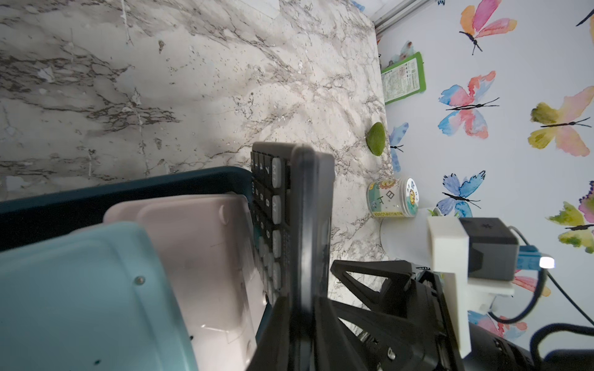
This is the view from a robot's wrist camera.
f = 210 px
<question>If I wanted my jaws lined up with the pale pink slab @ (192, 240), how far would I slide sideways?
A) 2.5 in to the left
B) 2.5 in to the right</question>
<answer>A)</answer>
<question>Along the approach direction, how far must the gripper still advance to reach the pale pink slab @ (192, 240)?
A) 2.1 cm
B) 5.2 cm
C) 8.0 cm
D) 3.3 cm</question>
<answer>D)</answer>
